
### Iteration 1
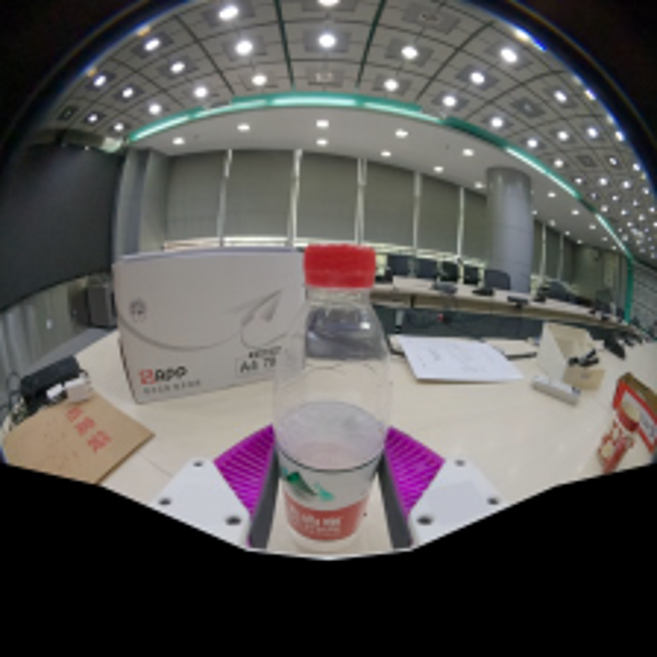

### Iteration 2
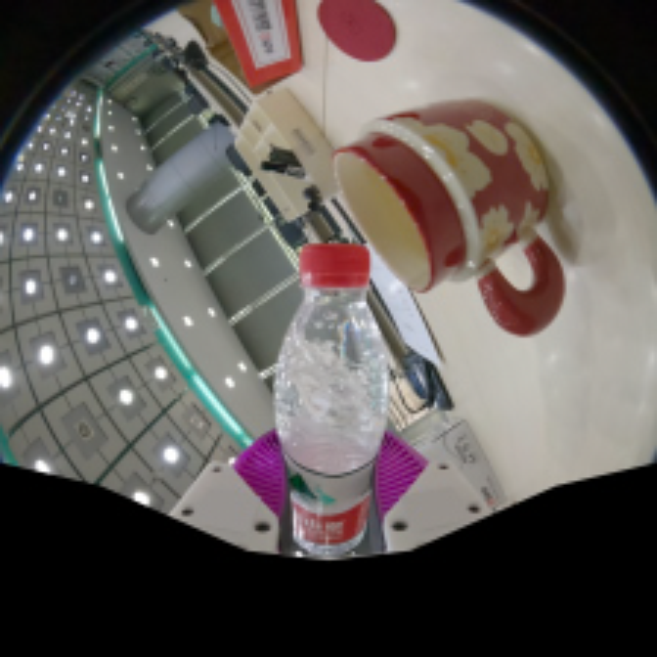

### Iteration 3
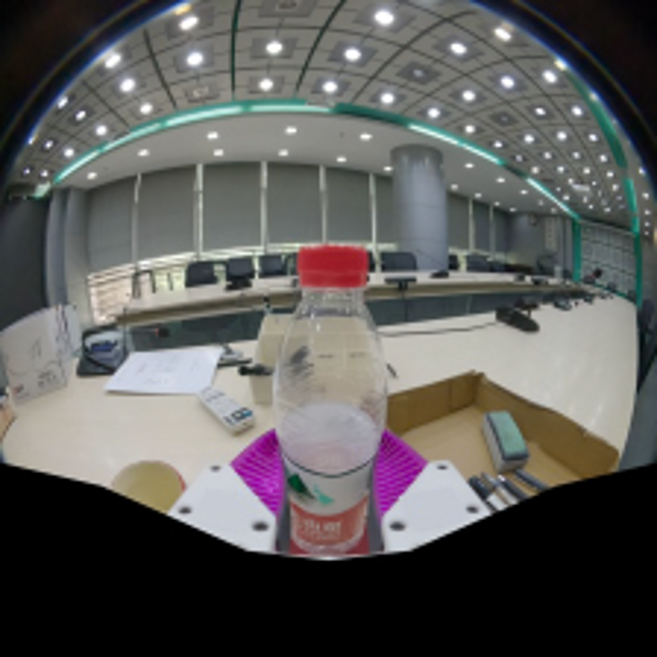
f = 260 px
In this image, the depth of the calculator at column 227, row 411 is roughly 0.36 m.
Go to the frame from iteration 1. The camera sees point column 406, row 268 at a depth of 4.74 m.
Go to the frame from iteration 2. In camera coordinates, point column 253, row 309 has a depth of 5.27 m.
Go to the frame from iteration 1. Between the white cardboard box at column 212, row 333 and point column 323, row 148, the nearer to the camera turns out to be the white cardboard box at column 212, row 333.
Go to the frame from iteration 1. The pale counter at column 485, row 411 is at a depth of 0.35 m.
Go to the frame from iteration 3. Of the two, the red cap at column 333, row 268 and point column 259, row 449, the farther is point column 259, row 449.
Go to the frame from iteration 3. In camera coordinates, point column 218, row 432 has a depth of 0.34 m.
